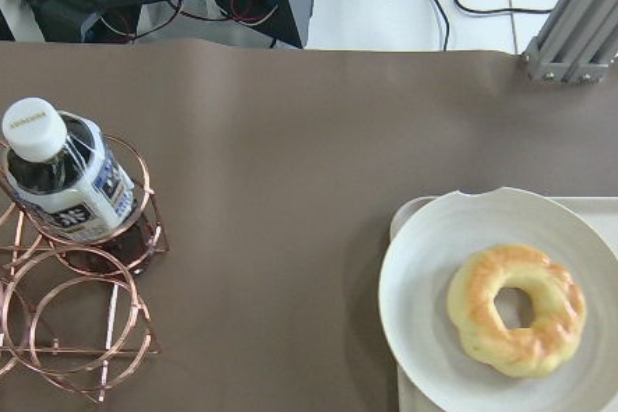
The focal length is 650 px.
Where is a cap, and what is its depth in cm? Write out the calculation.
Location: (35, 129)
Edge pixels: (10, 106), (57, 152)
Span in pixels = √((57 − 10)² + (152 − 106)²) = 66 px
True span ≈ 3.4 cm
Distance from the camera = focal length × true span / span in pixels = 650 × 3.4 / 66 = 33.5 cm
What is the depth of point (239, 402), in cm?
50.1
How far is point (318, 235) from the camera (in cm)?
54.9
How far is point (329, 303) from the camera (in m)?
0.527
